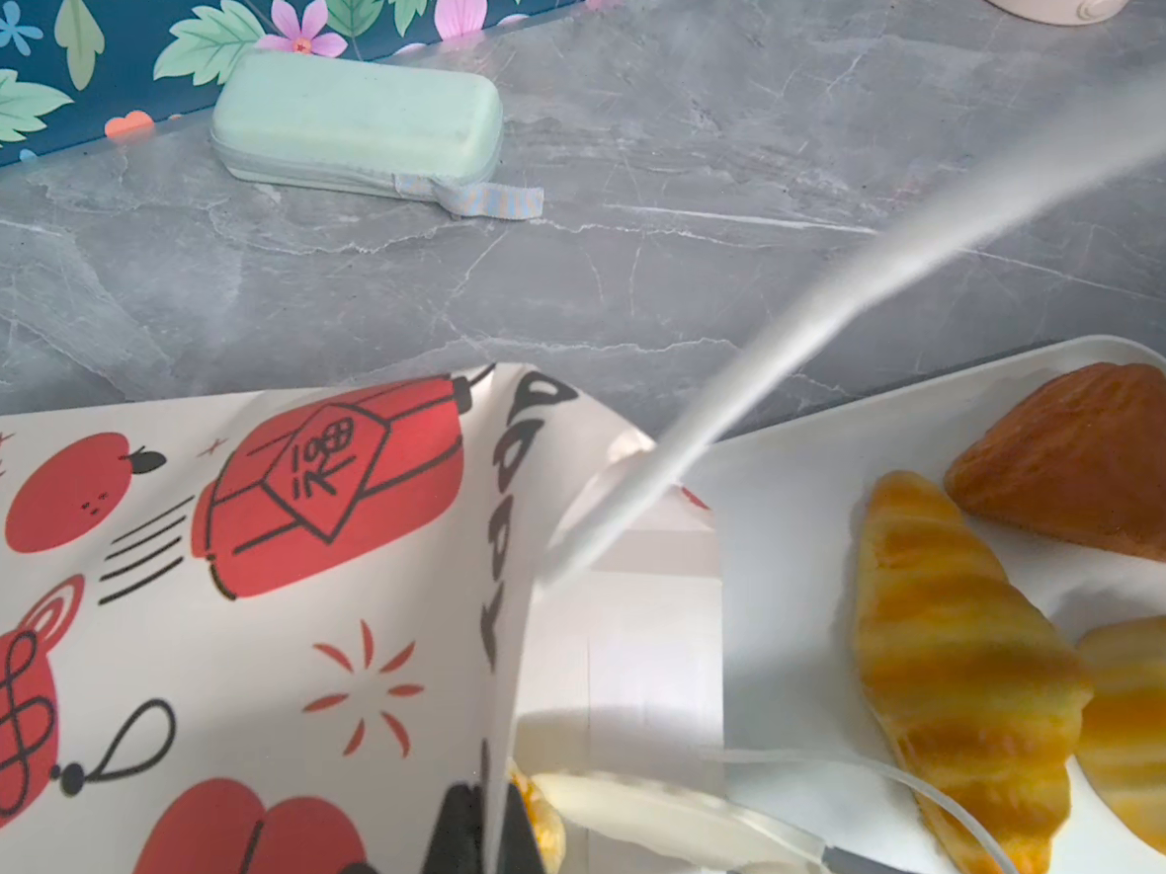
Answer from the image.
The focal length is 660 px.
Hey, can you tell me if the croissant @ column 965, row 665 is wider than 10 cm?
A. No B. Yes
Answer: A.
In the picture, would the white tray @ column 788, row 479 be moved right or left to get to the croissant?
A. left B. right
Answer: B.
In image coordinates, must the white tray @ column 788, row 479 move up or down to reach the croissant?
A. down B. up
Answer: A.
